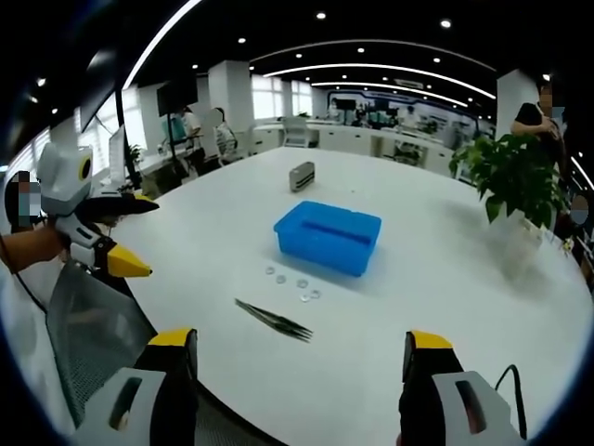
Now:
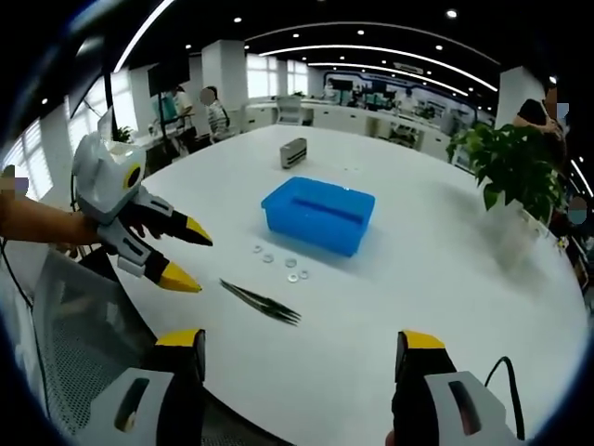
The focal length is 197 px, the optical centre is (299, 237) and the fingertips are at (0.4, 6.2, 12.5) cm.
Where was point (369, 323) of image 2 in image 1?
[377, 337]
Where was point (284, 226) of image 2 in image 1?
[295, 248]
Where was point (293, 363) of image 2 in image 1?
[305, 376]
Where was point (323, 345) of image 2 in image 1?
[333, 359]
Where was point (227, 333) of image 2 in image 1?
[240, 348]
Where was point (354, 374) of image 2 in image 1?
[362, 385]
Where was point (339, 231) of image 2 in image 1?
[347, 253]
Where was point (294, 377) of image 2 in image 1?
[305, 389]
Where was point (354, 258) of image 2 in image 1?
[362, 278]
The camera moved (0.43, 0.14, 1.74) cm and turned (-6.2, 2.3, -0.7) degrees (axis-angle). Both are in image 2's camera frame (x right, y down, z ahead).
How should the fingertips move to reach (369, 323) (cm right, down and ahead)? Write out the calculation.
Same point in image 1: (377, 337)
Lens distortion: too large to triangulate
Estimated depth ≈ 21.1 cm
Right of the camera ≈ 8.6 cm
Down from the camera ≈ 10.4 cm
From the fingertips = (right, down, depth) − fingertips = (8.6, 10.4, 21.1) − (0.4, 6.2, 12.5) = (8.2, 4.2, 8.6) cm
Between the fingers? no
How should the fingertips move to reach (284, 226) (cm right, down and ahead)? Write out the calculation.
Same point in image 1: (295, 248)
Lens distortion: small
Without the rotation = (295, 248) rotated by (6.2, -2.3, 0.7) degrees = (287, 227)
Disparity in x = 287 − 284 = 3 px, too small to triangulate
Estimated depth ≈ 31.4 cm
Right of the camera = (x − centre x) × depth ÷ focal length = (284 − 299) × 31.4 ÷ 197 = -2.4 cm
Down from the camera = (y − centre y) × depth ÷ focal length = (226 − 237) × 31.4 ÷ 197 = -1.8 cm
From the fingertips = (right, down, depth) − fingertips = (-2.4, -1.8, 31.4) − (0.4, 6.2, 12.5) = (-2.8, -8.0, 18.9) cm
Between the fingers? no
